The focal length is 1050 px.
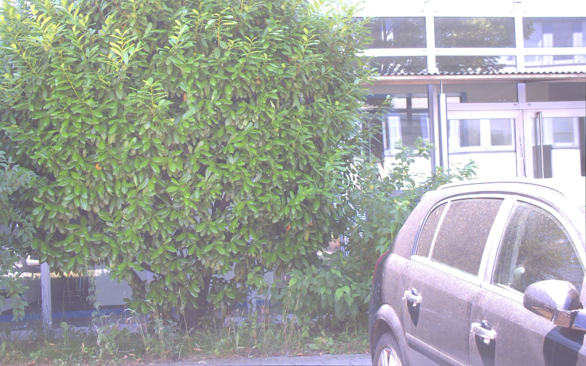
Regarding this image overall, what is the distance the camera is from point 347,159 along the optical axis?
8.68 m

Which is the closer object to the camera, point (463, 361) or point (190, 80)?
point (463, 361)

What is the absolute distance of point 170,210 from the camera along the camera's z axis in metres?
8.56

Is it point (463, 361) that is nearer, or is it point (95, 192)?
point (463, 361)

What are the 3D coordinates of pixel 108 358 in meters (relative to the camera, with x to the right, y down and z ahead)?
(-1.41, 1.37, 8.06)

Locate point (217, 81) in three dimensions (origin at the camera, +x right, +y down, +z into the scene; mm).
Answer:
(-569, -755, 8122)

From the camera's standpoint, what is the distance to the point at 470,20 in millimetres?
13177

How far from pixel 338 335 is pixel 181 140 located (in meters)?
2.46

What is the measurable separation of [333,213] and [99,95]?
6.96ft

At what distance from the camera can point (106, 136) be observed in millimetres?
8010

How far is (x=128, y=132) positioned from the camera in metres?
7.99

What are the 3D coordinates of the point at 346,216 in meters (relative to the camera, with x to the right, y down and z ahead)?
(0.47, 0.31, 8.78)

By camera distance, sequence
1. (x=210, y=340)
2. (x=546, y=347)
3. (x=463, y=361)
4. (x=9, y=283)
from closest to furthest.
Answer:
(x=546, y=347) → (x=463, y=361) → (x=9, y=283) → (x=210, y=340)

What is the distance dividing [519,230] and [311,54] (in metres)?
4.16

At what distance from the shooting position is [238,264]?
877cm

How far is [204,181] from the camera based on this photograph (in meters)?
8.29

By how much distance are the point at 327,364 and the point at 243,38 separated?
2698 mm

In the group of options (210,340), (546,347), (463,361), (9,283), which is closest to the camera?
(546,347)

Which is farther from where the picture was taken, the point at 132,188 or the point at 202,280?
the point at 202,280

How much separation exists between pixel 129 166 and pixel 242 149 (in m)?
0.90

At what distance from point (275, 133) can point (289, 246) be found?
1.12m

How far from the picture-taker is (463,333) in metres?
4.69

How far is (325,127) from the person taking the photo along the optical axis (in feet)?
28.9
